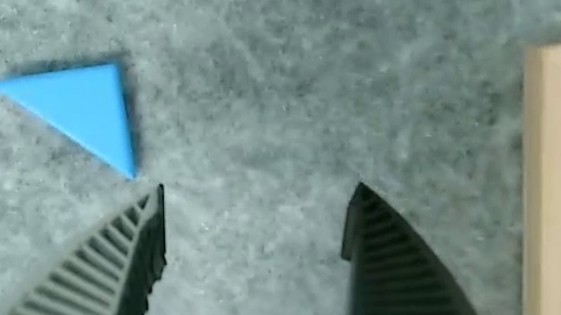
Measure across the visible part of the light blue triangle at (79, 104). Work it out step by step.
True span ≈ 2.2 cm
Opposite edges: (61, 132), (106, 65)
Span in pixels = √((106 - 61)² + (132 - 65)²) = 81 px
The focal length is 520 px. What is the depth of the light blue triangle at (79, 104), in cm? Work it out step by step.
Depth = focal length × true span / span in pixels = 520 × 2.2 / 81 = 14.1 cm
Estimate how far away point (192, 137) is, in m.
0.152
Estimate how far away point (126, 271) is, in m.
0.094
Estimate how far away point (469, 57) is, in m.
0.148
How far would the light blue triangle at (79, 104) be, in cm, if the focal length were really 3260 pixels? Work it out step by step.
Depth = focal length × true span / span in pixels = 3260 × 2.2 / 81 = 88.5 cm
